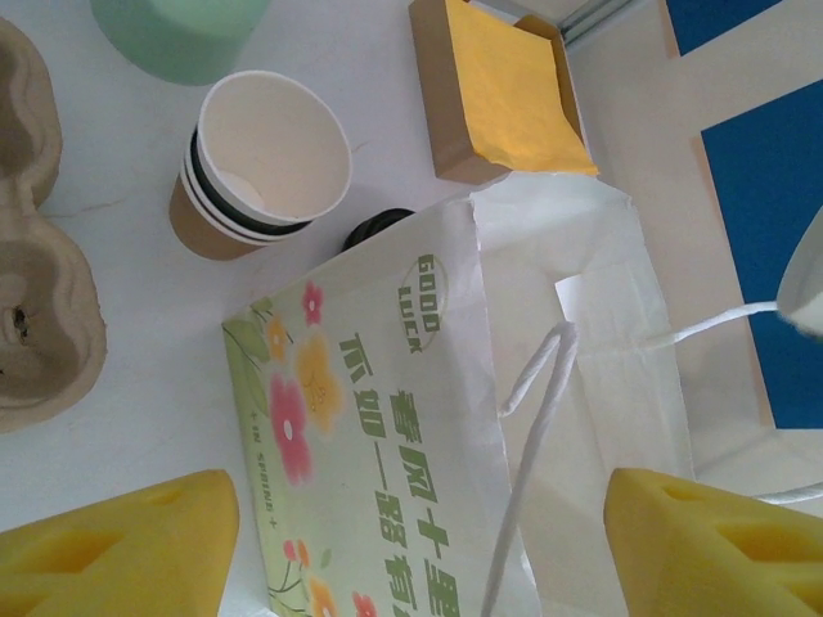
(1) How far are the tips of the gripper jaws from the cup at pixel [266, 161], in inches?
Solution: It measures 12.0 inches.
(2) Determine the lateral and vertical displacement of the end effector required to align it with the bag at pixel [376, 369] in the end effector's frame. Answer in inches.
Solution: You'd move 0.7 inches to the left and 1.5 inches down.
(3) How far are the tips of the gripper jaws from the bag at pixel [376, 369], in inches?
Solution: It measures 4.4 inches.
